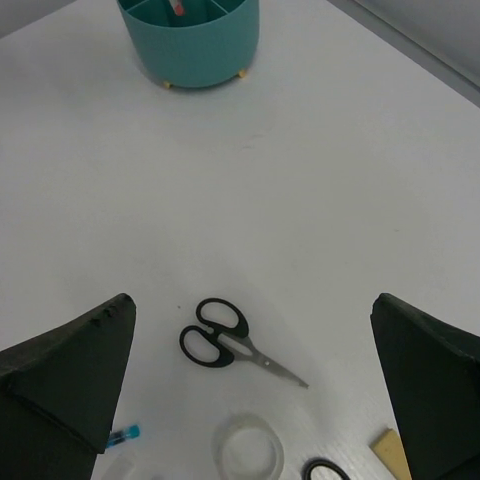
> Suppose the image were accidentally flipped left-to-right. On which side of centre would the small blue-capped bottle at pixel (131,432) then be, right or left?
right
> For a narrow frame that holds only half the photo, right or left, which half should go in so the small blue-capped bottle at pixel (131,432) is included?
left
